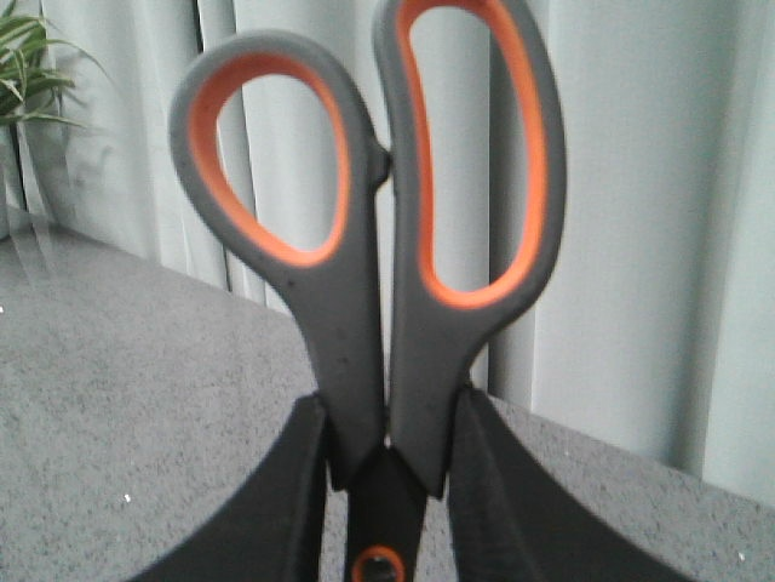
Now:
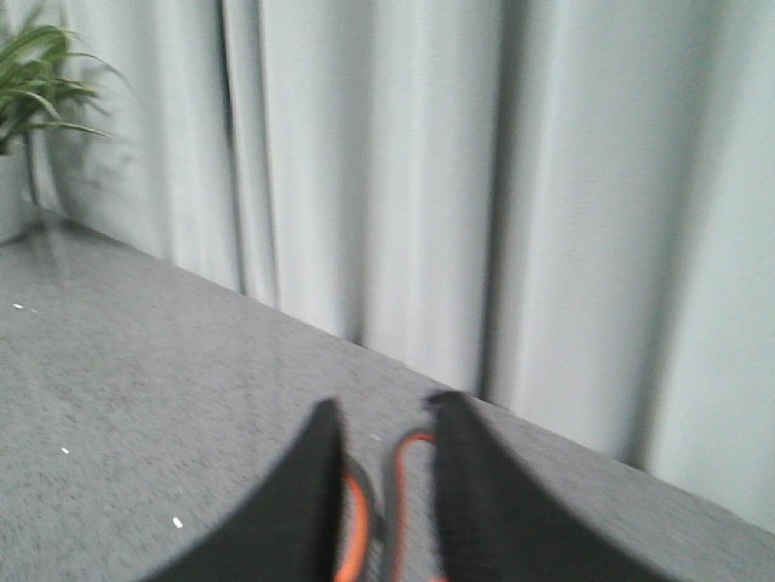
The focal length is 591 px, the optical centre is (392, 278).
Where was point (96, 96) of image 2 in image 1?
[72, 86]
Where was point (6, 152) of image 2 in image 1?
out of view
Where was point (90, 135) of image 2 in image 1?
[68, 128]
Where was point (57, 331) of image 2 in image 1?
[20, 330]
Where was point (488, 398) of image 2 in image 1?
[499, 393]
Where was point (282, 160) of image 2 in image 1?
[262, 132]
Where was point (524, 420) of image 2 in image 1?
[542, 416]
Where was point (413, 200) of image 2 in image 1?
hidden
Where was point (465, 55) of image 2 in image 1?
out of view
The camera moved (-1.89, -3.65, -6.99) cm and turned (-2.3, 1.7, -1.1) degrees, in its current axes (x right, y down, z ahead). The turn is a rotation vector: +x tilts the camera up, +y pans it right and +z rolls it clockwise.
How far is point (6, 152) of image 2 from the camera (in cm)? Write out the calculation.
In image 1: out of view, so can't triangulate
Depth by eye ≈ 83.5 cm
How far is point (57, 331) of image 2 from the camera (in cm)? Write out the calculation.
In image 1: (20, 330)
Lens distortion: small
Corrected for the turn = (20, 330) rotated by (2.3, -1.7, 1.1) degrees = (-5, 300)
Shift in x = -5 - 57 = -62 px
Pixels from centre = -5 - 392 = -397 px
Depth = (focal length * move right - pixels from centre * move ahead) / shift = (591 * (-1.89) - (-397) * (-6.99)) / (-62) = (-1116.99 - 2775.03) / (-62) = -3892.02 / (-62) = 62.8 cm
